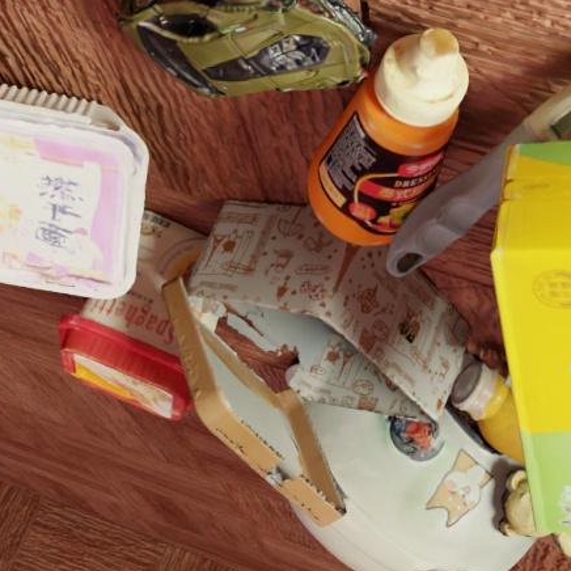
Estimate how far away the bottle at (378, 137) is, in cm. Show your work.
Opposite edges: (456, 39), (330, 232)
Physical span ≈ 11.3 cm
Apparent span = √((456 - 330)² + (232 - 39)²) = 230 px
Focal length ≈ 1200 px
Distance from the camera = focal length × physical span / apparent span = 1200 × 11.3 / 230 = 59.0 cm
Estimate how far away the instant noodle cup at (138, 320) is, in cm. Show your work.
Opposite edges: (147, 210), (147, 412)
Physical span ≈ 15.2 cm
Apparent span = 412 - 210 = 202 px
Distance from the camera = focal length × physical span / apparent span = 1200 × 15.2 / 202 = 90.3 cm
